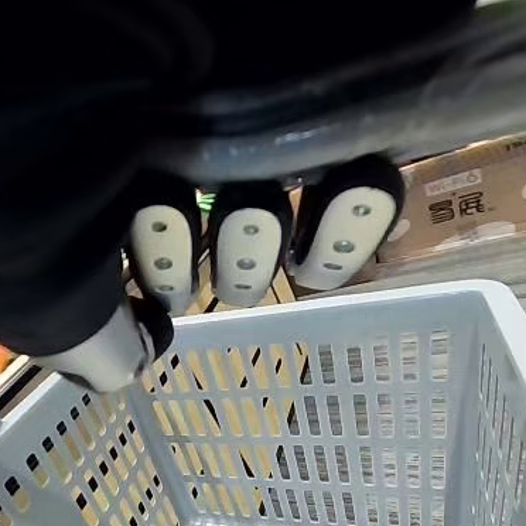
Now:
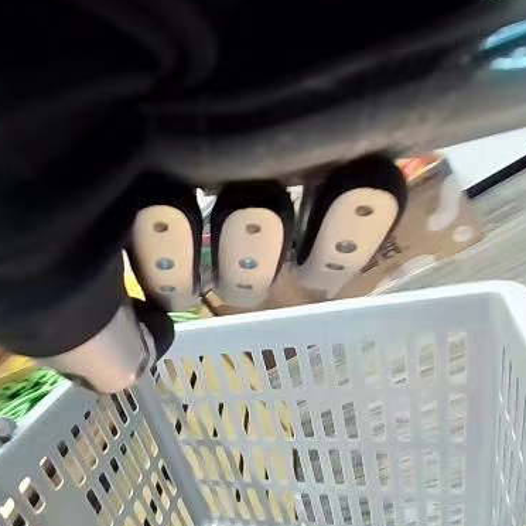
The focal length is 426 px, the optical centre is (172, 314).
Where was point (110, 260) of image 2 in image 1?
on the gripper
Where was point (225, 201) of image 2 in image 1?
on the gripper
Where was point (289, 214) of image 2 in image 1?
on the gripper
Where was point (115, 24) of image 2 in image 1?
on the gripper
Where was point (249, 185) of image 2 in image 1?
on the gripper
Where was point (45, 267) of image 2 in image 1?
on the gripper
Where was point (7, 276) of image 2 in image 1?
on the gripper
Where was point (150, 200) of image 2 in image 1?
on the gripper
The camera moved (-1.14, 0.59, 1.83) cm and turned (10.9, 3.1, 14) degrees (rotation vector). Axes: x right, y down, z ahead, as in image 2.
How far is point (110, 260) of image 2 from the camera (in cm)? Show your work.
Same point in image 1: it moves with the camera, so can't triangulate
Estimated depth: about 7.4 cm
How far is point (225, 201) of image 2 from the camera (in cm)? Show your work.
Same point in image 1: it moves with the camera, so can't triangulate
Estimated depth: about 8.1 cm
